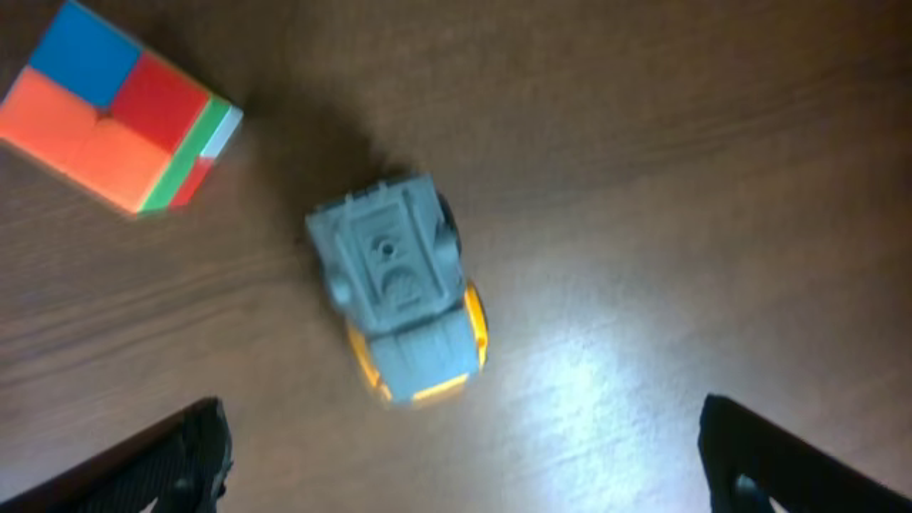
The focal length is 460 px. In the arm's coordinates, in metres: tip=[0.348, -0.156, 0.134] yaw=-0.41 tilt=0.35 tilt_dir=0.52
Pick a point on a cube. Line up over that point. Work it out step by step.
Cube: at (109, 116)
Where the gripper would land: (407, 320)
Error right in the image ≈ -0.098 m
Error up in the image ≈ 0.071 m
Image right, in the arm's axes = (cos(yaw), sin(yaw)) = (cos(-0.41), sin(-0.41)) = (0.917, -0.399)
Image up, in the arm's axes = (-sin(yaw), cos(yaw)) = (0.399, 0.917)
Move = error right × image right + error up × image up = -0.098 × (0.917, -0.399) + 0.071 × (0.399, 0.917) = (-0.062, 0.104) m
Goal = tip + move = (0.348, -0.156) + (-0.062, 0.104) = (0.286, -0.052) m
Length of the move = √((-0.062)² + 0.104²) = 0.121 m
Lined up before the move (within 0.02 m)? 0.121 ≥ 0.02, so no
